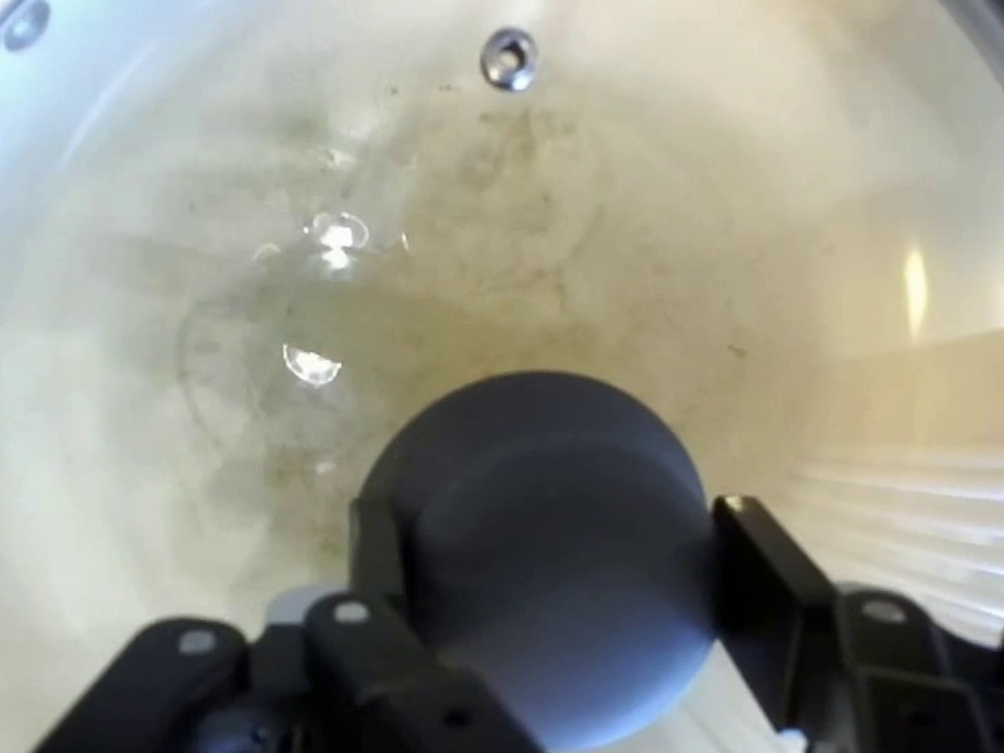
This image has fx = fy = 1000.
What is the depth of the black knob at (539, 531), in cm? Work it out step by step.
Physical size ≈ 6.1 cm
Opposite edges: (410, 423), (700, 665)
Size in pixels = √((700 − 410)² + (665 − 423)²) = 378 px
Distance from the camera = focal length × physical size / size in pixels = 1000 × 6.1 / 378 = 16.1 cm
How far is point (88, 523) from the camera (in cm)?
26.3
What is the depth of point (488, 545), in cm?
15.2
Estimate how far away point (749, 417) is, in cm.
27.4
